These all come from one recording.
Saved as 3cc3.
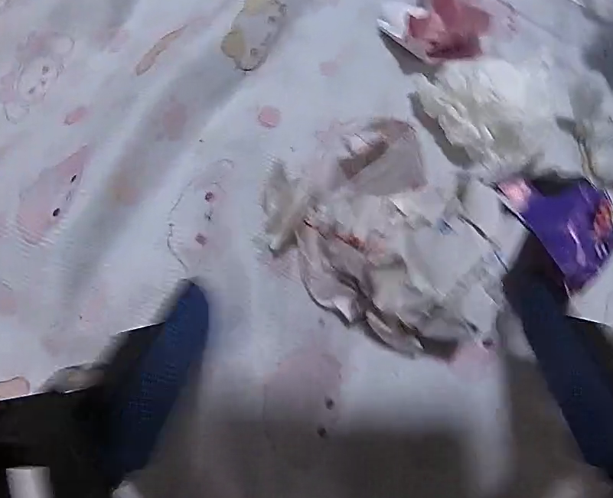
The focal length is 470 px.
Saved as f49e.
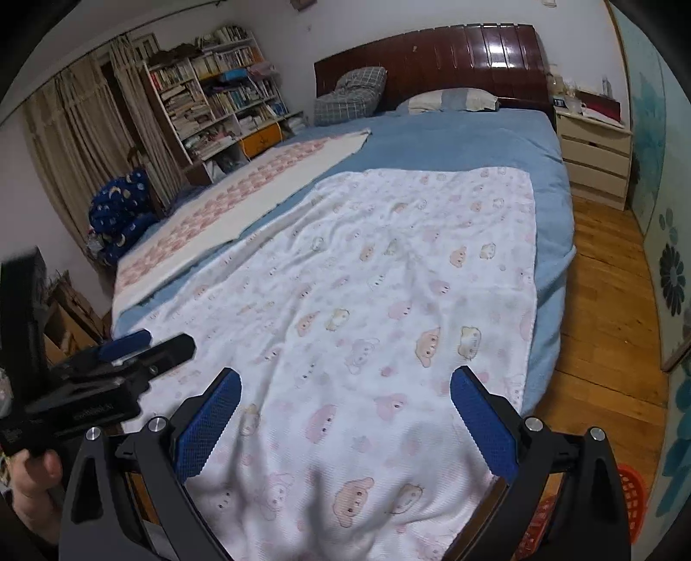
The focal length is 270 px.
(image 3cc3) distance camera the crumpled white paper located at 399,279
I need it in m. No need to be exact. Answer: 0.12
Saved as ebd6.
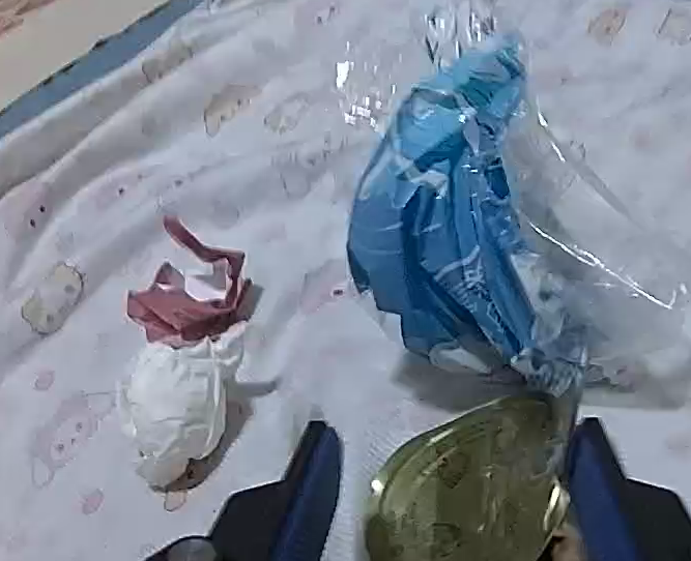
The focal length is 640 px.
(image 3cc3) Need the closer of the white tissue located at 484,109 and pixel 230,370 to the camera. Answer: pixel 230,370
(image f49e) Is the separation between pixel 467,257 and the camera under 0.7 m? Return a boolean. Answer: true
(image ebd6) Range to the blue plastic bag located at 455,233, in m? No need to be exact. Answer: 0.13
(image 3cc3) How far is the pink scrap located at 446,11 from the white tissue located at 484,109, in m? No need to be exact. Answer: 0.04
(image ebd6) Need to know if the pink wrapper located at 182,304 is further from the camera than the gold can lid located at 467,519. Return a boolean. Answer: true
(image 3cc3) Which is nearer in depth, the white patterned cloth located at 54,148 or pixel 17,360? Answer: pixel 17,360
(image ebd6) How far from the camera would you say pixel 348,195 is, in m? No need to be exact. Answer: 0.24
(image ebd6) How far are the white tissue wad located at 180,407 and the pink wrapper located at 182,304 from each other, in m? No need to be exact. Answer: 0.04
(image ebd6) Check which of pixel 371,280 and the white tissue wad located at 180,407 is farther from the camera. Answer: white tissue wad located at 180,407
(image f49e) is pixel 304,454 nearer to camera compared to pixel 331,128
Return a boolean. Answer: true
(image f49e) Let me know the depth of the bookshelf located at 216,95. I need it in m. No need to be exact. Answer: 1.64
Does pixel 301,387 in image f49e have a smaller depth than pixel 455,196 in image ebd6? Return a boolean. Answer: false
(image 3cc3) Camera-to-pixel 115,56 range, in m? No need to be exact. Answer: 0.15
